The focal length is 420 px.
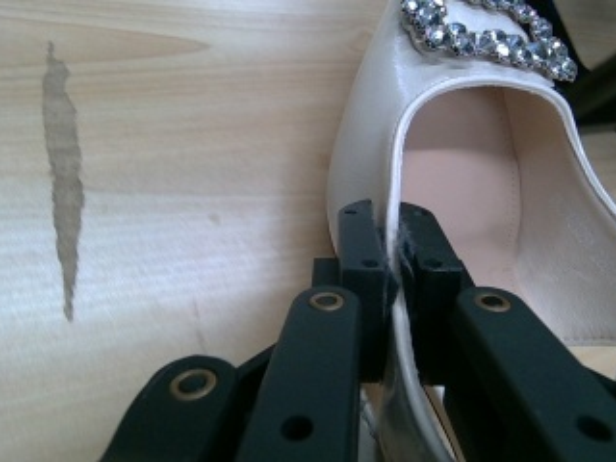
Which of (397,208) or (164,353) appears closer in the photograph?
(397,208)

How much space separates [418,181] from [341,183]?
0.157ft

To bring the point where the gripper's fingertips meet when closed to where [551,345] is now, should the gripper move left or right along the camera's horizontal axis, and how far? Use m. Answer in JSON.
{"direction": "right", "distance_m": 0.018}

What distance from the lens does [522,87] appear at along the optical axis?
0.117 meters

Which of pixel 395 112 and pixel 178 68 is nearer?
pixel 395 112

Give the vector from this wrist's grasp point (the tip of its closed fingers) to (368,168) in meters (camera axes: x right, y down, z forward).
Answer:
(-0.002, -0.019, 0.002)

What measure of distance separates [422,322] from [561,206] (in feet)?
0.315

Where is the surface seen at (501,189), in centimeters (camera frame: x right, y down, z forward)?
(7.7, -1.7, 16.1)

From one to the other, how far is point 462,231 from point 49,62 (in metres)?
0.161

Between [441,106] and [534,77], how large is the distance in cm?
4.3

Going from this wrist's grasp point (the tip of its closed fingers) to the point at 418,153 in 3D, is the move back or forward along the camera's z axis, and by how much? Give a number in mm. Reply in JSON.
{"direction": "forward", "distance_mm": 50}

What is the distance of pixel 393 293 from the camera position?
0.085 m

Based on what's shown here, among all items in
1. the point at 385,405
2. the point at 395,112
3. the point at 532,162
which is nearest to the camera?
the point at 385,405

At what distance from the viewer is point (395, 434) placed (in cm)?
7.8

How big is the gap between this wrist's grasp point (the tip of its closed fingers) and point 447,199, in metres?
0.065

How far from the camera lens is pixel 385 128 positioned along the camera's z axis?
4.26 inches

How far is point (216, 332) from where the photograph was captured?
13.8cm

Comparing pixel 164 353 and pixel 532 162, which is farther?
pixel 532 162

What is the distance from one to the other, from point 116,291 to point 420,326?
9.6cm

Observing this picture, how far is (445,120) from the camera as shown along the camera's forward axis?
0.523 ft

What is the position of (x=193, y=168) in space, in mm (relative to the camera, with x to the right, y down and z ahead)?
(-40, -22, 152)

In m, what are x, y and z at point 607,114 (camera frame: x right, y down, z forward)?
(0.165, -0.064, 0.216)

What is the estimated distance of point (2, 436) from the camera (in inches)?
4.54

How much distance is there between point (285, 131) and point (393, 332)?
0.107 m

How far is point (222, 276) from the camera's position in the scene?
0.470 feet

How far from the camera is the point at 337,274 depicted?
8.6 centimetres

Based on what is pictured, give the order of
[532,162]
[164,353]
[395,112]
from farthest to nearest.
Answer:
[532,162] > [164,353] > [395,112]
